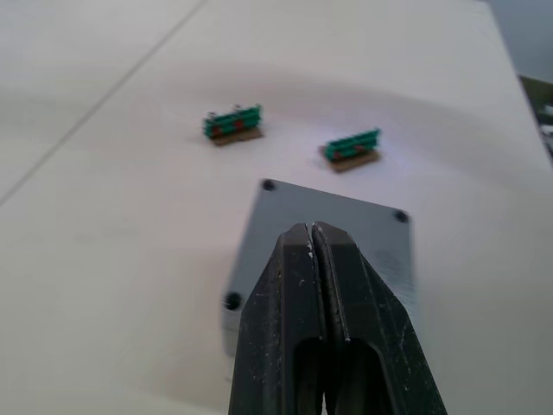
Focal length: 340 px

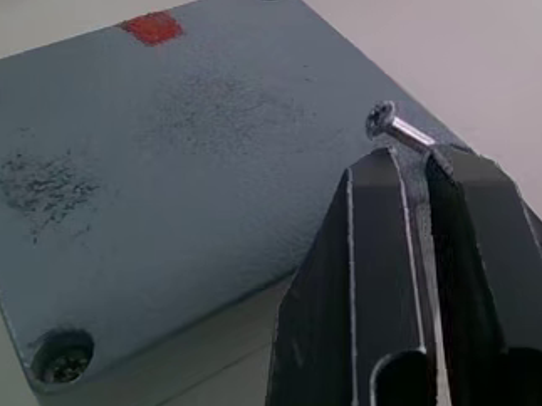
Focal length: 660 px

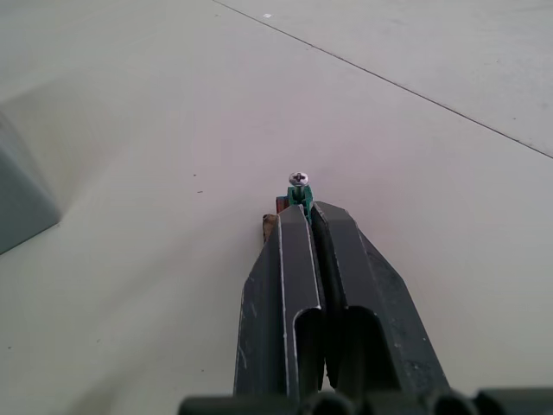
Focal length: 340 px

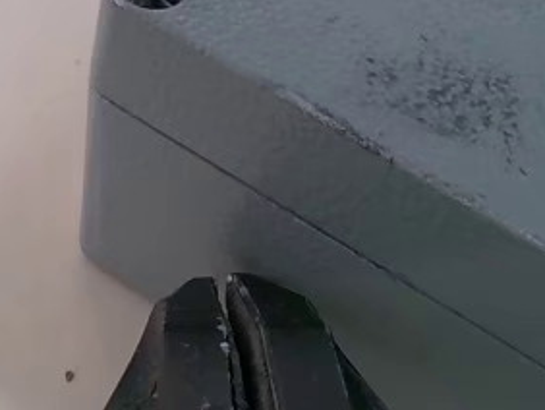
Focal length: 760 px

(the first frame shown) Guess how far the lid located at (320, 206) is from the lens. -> About 17.3 centimetres.
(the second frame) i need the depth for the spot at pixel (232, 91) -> About 12.4 centimetres.
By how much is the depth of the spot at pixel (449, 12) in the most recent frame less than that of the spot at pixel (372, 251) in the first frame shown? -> 6.8 centimetres.
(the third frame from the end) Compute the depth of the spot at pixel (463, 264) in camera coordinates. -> About 7.1 centimetres.
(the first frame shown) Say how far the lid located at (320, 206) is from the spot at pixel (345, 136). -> About 15.2 centimetres.
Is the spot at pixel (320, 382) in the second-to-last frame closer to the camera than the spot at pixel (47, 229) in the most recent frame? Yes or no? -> Yes.
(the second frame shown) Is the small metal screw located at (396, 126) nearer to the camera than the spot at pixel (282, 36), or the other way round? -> The small metal screw located at (396, 126).
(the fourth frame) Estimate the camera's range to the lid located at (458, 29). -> About 8.5 centimetres.
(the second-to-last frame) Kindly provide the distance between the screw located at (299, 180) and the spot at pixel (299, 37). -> About 16.9 centimetres.
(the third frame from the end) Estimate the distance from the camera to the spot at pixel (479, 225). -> About 7.1 centimetres.
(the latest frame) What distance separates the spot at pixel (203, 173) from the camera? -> About 8.4 centimetres.
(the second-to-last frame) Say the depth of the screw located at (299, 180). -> About 10.6 centimetres.
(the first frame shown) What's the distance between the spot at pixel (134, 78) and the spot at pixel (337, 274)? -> About 34.8 centimetres.
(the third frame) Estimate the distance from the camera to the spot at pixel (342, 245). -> About 6.9 centimetres.
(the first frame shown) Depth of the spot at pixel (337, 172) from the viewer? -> About 27.4 centimetres.
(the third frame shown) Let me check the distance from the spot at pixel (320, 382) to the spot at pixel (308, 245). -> About 2.6 centimetres.
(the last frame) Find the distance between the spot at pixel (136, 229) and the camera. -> About 9.9 centimetres.
